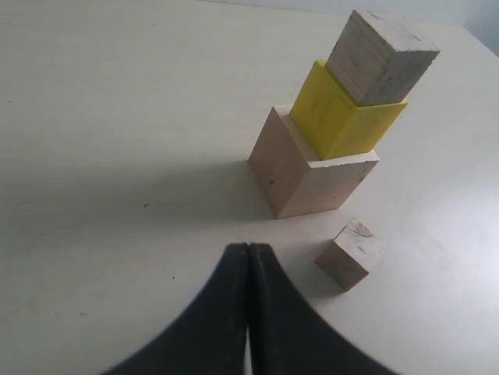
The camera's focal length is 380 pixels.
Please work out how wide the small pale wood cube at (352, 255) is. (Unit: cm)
Something like 5.4 centimeters.

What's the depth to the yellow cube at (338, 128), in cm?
Its depth is about 30.6 centimeters.

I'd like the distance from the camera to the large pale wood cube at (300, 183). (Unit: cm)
It's roughly 33.6 centimeters from the lens.

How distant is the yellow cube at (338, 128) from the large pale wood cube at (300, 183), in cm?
Roughly 6.0 centimeters in a straight line.

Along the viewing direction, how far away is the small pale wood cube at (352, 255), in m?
Roughly 0.327 meters.

